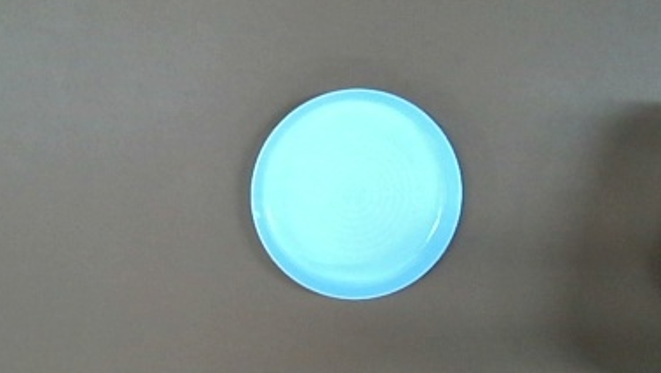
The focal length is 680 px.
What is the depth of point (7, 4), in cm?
60.1
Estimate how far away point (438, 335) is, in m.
0.637
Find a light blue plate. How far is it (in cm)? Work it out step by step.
Location: (359, 175)
Edge pixels: (282, 268), (430, 120)
Span in pixels = √((430 − 282)² + (268 − 120)²) = 209 px
True span ≈ 18.5 cm
Depth = focal length × true span ÷ span in pixels = 680 × 18.5 ÷ 209 = 60.2 cm
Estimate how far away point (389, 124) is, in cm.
60.2
